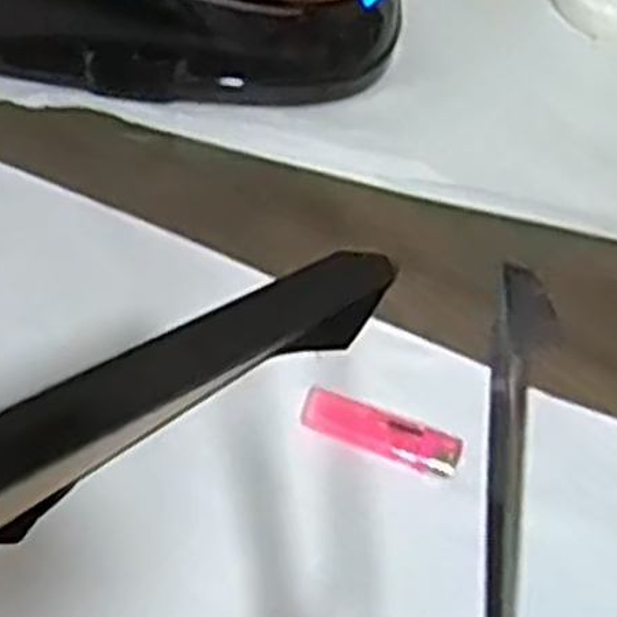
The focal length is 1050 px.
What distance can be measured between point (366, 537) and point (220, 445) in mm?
81

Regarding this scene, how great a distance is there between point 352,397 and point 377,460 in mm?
34

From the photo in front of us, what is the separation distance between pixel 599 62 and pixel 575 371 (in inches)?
8.92

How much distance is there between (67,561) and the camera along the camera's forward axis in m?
0.466

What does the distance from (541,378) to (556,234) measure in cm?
10.1

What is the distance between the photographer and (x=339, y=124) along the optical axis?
62.3 cm

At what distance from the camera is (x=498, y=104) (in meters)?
0.651

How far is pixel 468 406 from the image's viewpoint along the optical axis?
0.530 m

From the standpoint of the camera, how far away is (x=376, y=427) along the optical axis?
1.705ft

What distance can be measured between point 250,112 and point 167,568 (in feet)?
0.898

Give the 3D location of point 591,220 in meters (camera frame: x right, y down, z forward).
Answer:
(0.162, -0.050, 0.621)

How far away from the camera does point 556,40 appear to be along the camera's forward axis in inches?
26.97

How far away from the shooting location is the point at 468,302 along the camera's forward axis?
1.876 ft

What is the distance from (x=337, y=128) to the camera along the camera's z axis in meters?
0.622

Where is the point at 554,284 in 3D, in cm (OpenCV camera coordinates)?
(13.6, -1.3, 59.7)

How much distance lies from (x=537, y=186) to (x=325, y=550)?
0.857 ft

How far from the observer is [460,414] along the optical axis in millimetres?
526

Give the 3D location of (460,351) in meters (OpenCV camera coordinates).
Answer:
(0.078, 0.022, 0.550)
